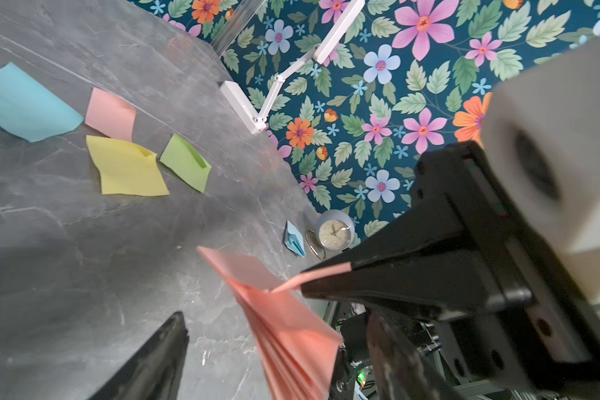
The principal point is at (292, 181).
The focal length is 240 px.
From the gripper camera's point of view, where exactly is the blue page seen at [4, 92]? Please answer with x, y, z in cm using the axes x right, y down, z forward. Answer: (-26.3, -8.4, 22.8)
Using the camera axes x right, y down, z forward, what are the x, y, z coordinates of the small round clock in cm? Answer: (11.8, 9.3, 53.7)
